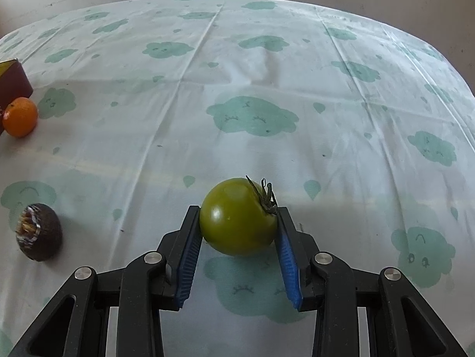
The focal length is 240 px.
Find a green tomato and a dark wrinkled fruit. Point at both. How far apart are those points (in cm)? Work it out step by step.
Green tomato: at (234, 223), depth ≈ 9.6 cm
Dark wrinkled fruit: at (39, 230), depth ≈ 9.4 cm
Difference in the image plane ≈ 11.1 cm
Depth difference = 9.6 − 9.4 = 0.2 cm
Distance = √(difference in the image plane² + depth difference²) = √(11.1² + 0.2²) = 11.1 cm
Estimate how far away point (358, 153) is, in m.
0.167
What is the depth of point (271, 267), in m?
0.115
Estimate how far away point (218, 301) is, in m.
0.102
